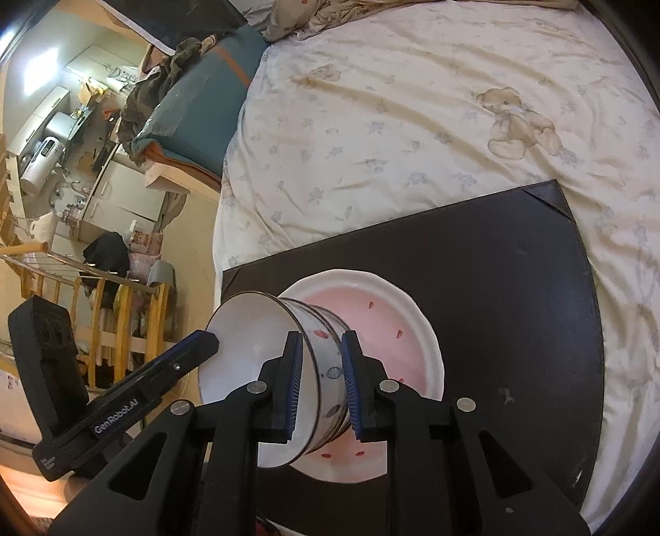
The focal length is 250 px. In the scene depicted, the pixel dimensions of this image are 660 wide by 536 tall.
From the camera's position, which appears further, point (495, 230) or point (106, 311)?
point (106, 311)

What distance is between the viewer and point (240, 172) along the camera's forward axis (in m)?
0.453

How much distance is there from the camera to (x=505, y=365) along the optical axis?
16.5 centimetres

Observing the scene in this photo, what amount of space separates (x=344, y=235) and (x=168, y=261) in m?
1.906

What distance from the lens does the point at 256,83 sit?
0.612m

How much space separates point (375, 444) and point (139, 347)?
1662mm

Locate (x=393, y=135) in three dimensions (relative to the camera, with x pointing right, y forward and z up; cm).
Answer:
(10.1, 30.0, 19.1)

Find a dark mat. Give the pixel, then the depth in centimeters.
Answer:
[516, 289], 17.7 centimeters

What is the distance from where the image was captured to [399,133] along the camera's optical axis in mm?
295

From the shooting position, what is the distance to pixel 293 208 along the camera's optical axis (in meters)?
0.360

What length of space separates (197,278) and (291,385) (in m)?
1.478

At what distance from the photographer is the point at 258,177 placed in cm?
42.3

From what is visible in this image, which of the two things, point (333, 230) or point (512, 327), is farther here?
point (333, 230)

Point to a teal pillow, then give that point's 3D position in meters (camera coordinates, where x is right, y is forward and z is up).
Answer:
(198, 111), at (-0.278, 0.447, 0.374)

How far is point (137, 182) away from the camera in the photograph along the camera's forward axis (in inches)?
75.99

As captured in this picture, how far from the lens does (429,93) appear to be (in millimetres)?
276

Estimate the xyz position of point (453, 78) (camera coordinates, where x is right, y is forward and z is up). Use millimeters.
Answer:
(200, 255, 293)

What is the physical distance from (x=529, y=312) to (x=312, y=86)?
0.539 metres

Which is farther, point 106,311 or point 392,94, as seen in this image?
point 106,311

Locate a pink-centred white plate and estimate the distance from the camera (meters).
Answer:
[392,330], 0.210 meters
